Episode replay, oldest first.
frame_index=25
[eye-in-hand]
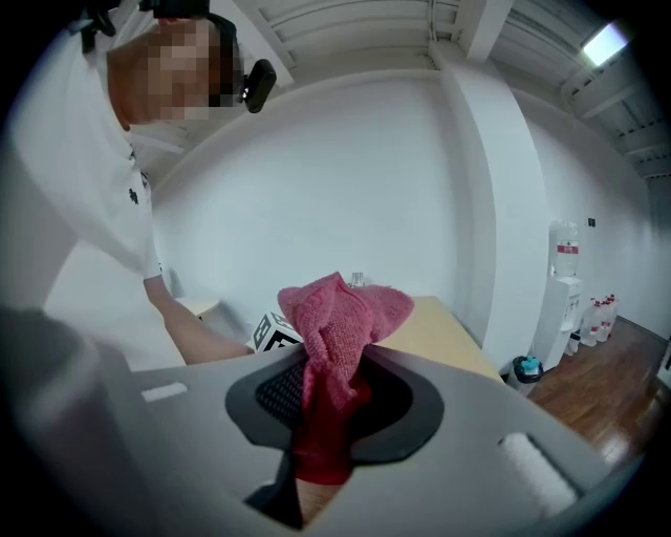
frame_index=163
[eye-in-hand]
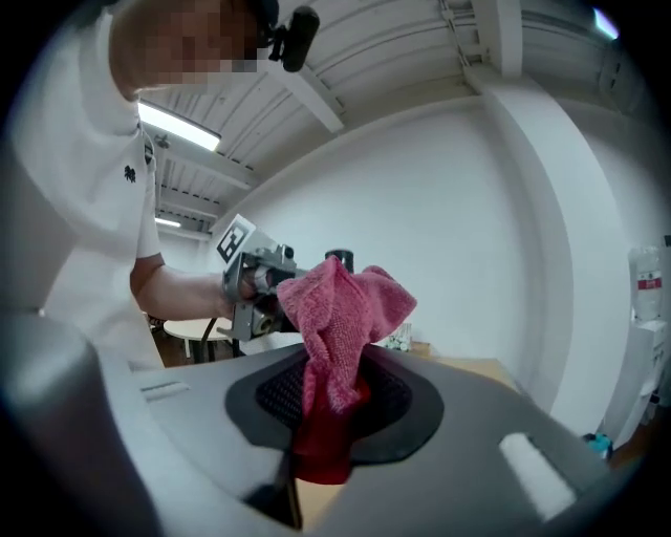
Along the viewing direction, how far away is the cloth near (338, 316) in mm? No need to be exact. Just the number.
88
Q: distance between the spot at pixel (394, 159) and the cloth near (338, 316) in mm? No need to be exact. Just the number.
1340
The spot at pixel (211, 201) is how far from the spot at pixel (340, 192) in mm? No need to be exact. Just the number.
3321
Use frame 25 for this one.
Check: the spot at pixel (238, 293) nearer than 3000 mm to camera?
Yes
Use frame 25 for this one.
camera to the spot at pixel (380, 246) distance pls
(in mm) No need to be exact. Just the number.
1075
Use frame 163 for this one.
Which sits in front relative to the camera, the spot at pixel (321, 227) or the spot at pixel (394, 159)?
spot at pixel (394, 159)
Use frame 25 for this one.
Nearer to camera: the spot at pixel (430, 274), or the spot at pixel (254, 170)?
spot at pixel (430, 274)
